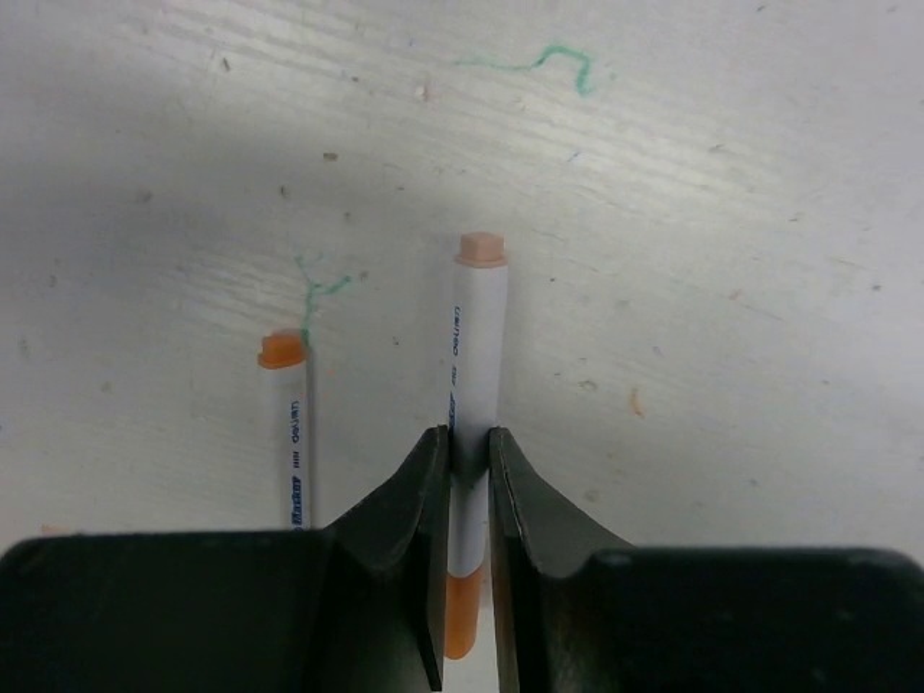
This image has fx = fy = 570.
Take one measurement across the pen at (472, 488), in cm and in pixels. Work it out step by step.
Actual size ≈ 12.4 cm
Edge pixels: (467, 653), (481, 232)
Apparent size = √((481 − 467)² + (653 − 232)²) = 421 px
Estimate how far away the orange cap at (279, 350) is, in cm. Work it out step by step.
Actual size ≈ 1.2 cm
Edge pixels: (258, 354), (303, 346)
Apparent size = √((303 − 258)² + (354 − 346)²) = 46 px
Depth = focal length × actual size / apparent size = 570 × 1.2 / 46 = 14.9 cm
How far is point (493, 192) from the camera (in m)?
0.15
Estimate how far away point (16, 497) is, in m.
0.17
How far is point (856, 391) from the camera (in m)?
0.17
